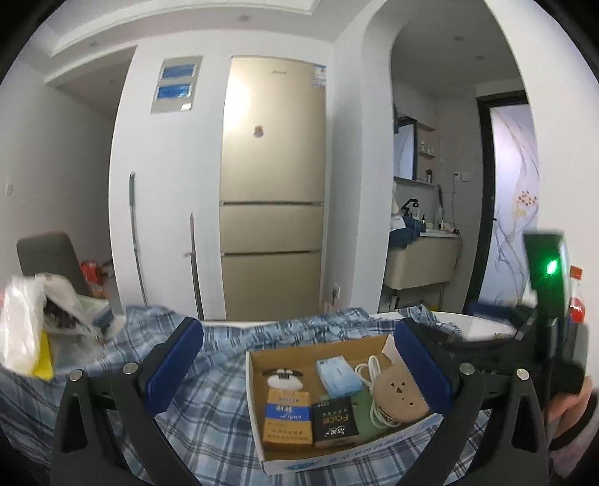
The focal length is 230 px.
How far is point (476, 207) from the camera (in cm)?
158.8
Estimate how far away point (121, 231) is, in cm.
132.3
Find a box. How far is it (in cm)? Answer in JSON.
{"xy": [302, 358], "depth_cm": 33.0}
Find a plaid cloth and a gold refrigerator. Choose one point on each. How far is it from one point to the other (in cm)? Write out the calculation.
Plaid cloth: at (206, 425), depth ≈ 20.0 cm
Gold refrigerator: at (273, 125), depth ≈ 100.7 cm
Difference across the image ≈ 83.1 cm
Depth difference = 100.7 − 20.0 = 80.7 cm
Straight-line distance = √(difference across the image² + depth difference²) = √(83.1² + 80.7²) = 115.8 cm
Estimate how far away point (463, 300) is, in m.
1.745
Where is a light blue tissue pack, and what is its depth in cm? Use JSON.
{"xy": [337, 377], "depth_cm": 27.9}
